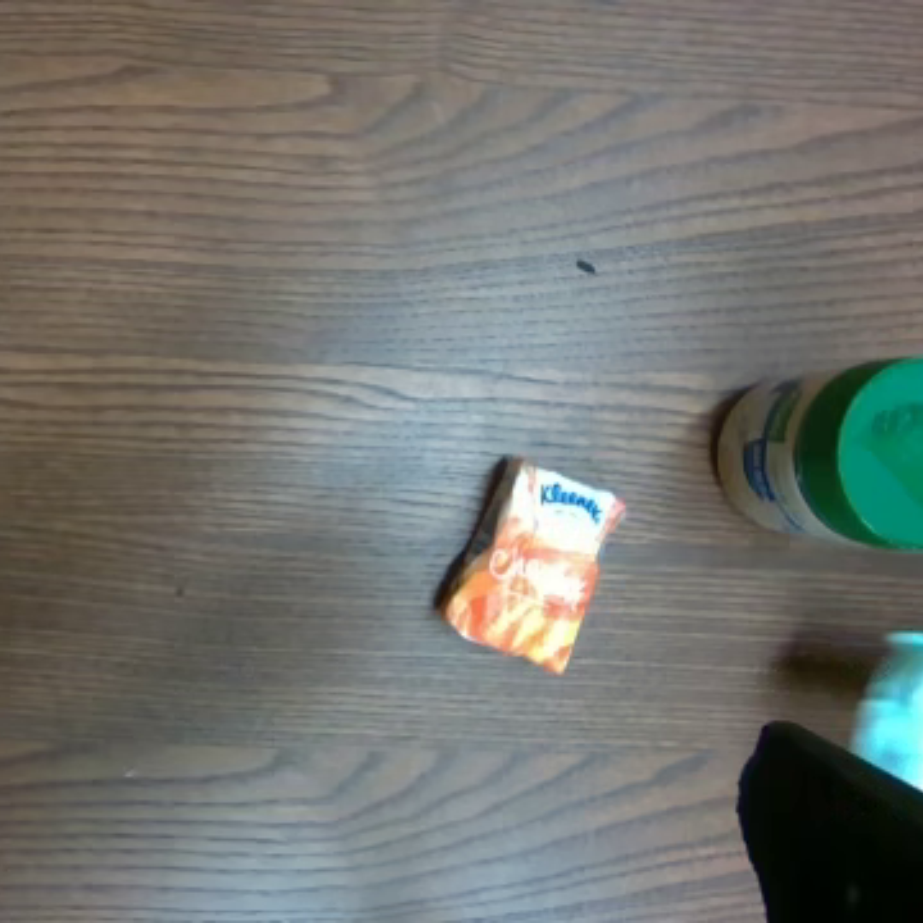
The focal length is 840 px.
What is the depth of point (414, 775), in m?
0.36
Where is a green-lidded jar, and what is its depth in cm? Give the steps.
Pixel: (870, 449)
Edge pixels: (871, 362), (871, 544)
Apparent size = 544 - 362 = 182 px
Actual size ≈ 6.2 cm
Depth = focal length × actual size / apparent size = 840 × 6.2 / 182 = 28.6 cm
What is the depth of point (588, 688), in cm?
35.9
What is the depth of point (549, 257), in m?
0.36
